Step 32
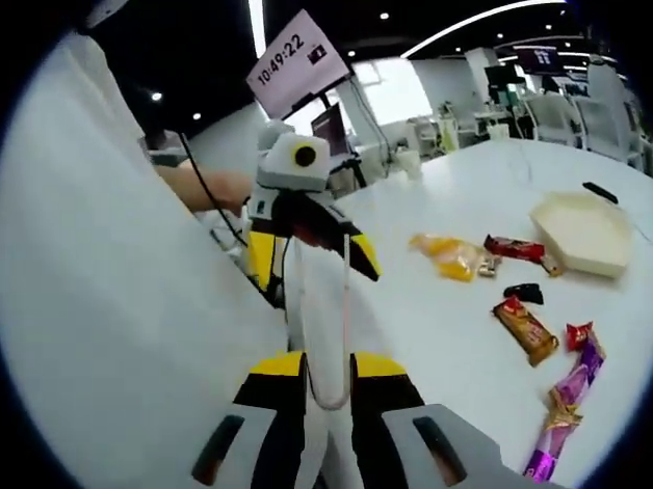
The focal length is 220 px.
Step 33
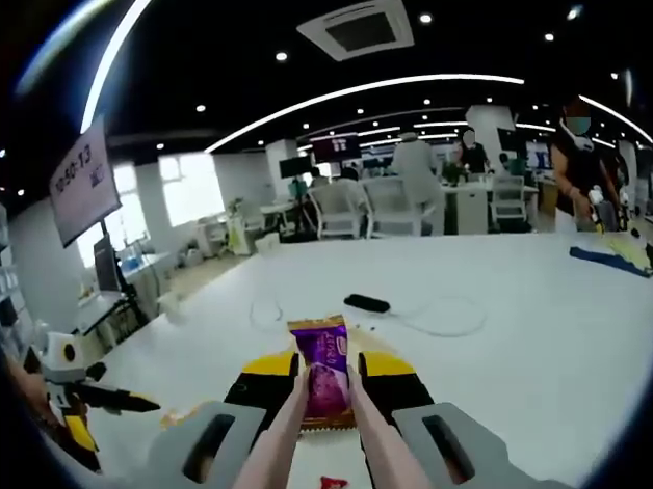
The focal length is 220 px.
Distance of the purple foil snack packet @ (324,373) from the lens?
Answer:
9.0 cm.
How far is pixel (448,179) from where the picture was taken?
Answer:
255.4 cm.
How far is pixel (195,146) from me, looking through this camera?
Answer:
432.7 cm.
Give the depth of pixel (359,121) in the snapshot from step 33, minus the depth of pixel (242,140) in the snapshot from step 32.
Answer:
111.2 cm.
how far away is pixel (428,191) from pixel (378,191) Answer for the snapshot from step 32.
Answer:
18.7 cm.
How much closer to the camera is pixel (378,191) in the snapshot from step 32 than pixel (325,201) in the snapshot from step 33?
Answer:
149.8 cm.
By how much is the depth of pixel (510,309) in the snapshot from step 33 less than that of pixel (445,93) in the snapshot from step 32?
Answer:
340.5 cm.
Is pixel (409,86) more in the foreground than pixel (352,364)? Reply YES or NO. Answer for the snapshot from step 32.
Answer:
NO.
